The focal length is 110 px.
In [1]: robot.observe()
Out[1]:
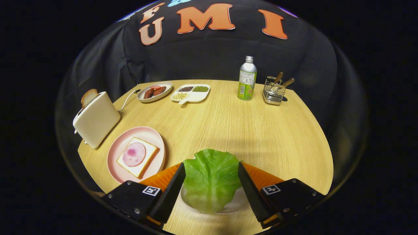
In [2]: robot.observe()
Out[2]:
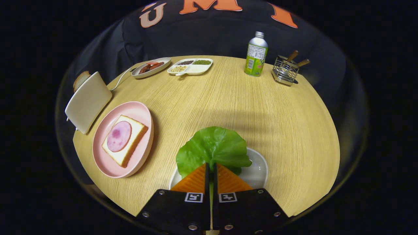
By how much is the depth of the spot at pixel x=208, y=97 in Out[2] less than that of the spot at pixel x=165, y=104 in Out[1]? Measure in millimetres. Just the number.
154
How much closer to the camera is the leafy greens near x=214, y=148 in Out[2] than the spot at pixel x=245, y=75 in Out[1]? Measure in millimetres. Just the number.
183
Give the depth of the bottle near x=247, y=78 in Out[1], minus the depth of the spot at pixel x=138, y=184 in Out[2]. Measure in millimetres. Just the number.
202
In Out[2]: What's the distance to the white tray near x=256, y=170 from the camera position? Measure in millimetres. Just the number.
146
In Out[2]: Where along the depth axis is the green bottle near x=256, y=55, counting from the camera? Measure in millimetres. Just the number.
243
